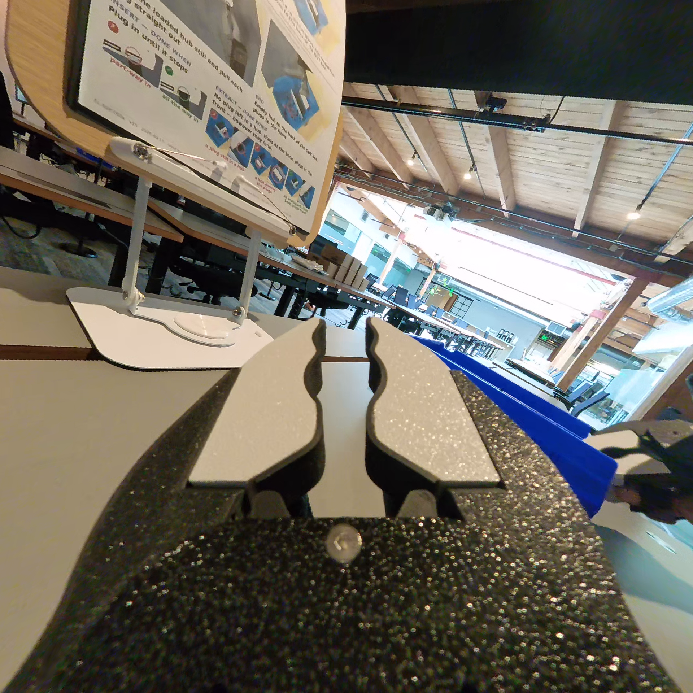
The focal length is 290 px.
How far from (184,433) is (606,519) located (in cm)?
60.0

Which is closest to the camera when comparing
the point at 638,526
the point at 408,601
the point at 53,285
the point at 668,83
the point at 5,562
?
the point at 408,601

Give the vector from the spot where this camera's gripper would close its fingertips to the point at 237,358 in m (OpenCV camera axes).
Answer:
(-0.127, 0.024, 0.196)

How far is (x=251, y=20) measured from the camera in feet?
1.01

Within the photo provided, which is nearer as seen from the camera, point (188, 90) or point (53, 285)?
point (188, 90)

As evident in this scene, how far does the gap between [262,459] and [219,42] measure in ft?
1.35

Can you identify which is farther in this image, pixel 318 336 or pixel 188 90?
pixel 188 90

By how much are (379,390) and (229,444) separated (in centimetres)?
4.3

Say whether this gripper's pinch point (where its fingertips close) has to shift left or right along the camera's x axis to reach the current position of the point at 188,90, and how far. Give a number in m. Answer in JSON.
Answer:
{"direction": "left", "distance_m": 0.153}

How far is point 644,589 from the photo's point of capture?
30.1 cm

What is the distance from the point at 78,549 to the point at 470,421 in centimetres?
16.8

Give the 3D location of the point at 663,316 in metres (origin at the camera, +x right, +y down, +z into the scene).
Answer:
(5.202, -0.489, 4.775)

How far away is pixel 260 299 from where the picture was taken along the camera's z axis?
398.9 centimetres

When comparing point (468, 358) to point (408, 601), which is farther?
point (468, 358)

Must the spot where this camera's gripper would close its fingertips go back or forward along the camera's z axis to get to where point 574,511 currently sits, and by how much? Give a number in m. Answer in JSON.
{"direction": "back", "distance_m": 0.085}

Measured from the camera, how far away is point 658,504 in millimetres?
315

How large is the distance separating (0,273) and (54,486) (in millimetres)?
276

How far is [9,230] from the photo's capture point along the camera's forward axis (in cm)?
229.9

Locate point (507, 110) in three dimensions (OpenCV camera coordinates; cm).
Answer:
(191.7, -280.1, 345.8)

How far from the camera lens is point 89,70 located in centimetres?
22.9

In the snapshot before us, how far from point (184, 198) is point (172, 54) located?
2.18 m

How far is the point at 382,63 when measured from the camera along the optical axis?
2412 millimetres

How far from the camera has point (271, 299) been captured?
169.89 inches

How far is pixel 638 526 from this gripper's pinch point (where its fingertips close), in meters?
0.63

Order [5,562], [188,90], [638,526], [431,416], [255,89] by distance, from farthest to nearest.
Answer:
[638,526], [255,89], [188,90], [5,562], [431,416]

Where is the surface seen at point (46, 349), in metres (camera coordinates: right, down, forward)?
(-0.228, 0.002, 0.221)

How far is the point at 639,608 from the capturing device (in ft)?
0.88
